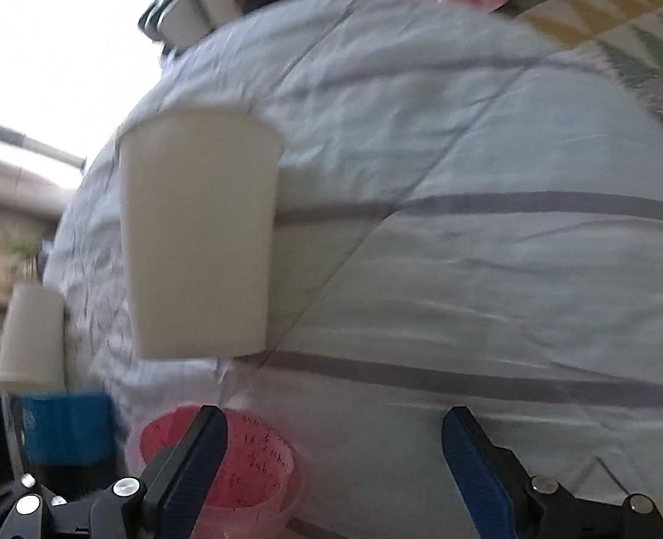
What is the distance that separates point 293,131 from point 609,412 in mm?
168

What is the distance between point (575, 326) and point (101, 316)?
27.1 cm

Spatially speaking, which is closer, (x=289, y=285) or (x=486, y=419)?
(x=486, y=419)

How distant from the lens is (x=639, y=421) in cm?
7.5

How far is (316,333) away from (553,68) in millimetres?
145

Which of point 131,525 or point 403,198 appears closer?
point 131,525

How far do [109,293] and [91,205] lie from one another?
0.10 metres

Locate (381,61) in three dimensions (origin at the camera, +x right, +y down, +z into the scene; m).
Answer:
(0.023, -0.097, 0.152)

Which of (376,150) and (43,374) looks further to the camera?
(43,374)

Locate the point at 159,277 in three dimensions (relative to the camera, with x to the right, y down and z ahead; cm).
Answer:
(-5.7, 0.2, 11.4)

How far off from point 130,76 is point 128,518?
267.3cm

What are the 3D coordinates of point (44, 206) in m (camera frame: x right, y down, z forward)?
(-1.868, -0.486, 1.874)

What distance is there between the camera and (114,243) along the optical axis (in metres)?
0.23

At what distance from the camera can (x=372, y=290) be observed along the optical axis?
0.424 ft

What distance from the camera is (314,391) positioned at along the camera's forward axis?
13.1cm

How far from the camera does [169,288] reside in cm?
11.4

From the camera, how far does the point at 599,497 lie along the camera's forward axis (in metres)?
0.07

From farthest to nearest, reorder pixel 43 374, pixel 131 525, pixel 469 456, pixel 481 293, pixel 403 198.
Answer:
pixel 43 374 → pixel 403 198 → pixel 481 293 → pixel 469 456 → pixel 131 525

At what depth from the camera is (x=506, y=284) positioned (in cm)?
10.7

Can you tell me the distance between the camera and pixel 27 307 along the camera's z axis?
22.3cm

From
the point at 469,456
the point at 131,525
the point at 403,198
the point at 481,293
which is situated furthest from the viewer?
the point at 403,198

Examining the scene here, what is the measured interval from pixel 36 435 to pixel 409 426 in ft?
0.69

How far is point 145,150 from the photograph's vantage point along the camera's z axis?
4.53 inches
